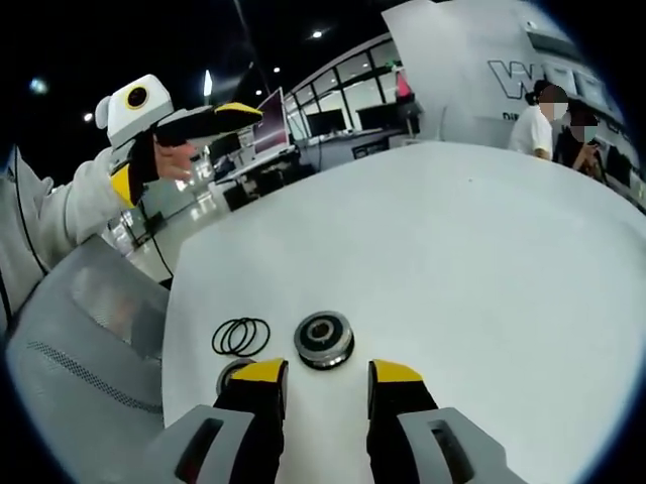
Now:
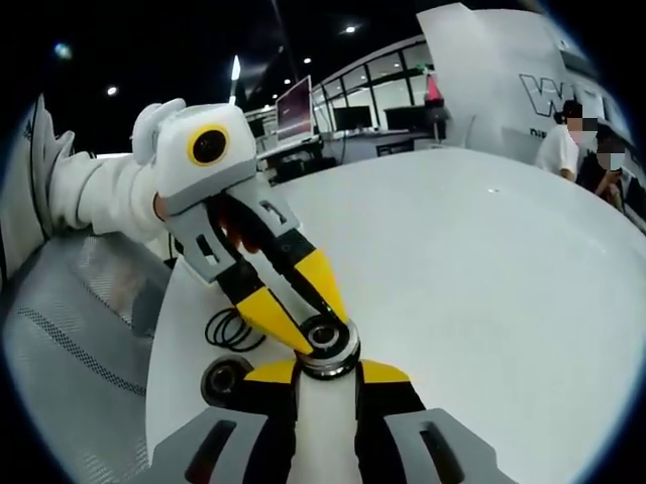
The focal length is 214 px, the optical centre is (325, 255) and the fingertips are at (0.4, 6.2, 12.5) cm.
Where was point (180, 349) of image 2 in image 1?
[189, 361]
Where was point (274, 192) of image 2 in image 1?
[256, 205]
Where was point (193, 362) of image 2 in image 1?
[204, 373]
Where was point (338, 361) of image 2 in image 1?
[334, 352]
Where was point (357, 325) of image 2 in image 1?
[348, 318]
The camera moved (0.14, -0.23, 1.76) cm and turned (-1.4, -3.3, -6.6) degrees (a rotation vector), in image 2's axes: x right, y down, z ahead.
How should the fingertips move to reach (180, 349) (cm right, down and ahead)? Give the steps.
Same point in image 1: (189, 361)
Lens distortion: large, but it has little effect on this depth
Without the rotation = (189, 361) rotated by (1.4, 3.3, 6.6) degrees = (197, 336)
Disparity in x = 197 - 180 = 17 px
Pixels from centre = 197 - 325 = -128 px
Depth = (focal length × move right - pixels from centre × move ahead) / disparity = (214 × 0.14 - (-128) × 1.76) / 17 = (29.96 - (-225.28)) / 17 = 255.24 / 17 = 15.0 cm
Right of the camera ≈ -13.5 cm
Down from the camera ≈ 8.7 cm
Offset = (right, down, depth) - fingertips = (-13.5, 8.7, 15.0) - (0.4, 6.2, 12.5) = (-13.9, 2.5, 2.5) cm
If I closed now, would that point be between the fingertips? no
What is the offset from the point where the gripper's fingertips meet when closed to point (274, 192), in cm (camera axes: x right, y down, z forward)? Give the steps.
Same point in image 1: (256, 205)
Lens distortion: small
Without the rotation = (256, 205) rotated by (1.4, 3.3, 6.6) degrees = (275, 193)
Disparity in x = 275 - 274 = 1 px, too small to triangulate
Depth ≈ 15.2 cm
Right of the camera ≈ -3.9 cm
Down from the camera ≈ -4.8 cm
Offset = (right, down, depth) - fingertips = (-3.9, -4.8, 15.2) - (0.4, 6.2, 12.5) = (-4.3, -11.0, 2.7) cm
If I closed now, would that point be between the fingertips? no
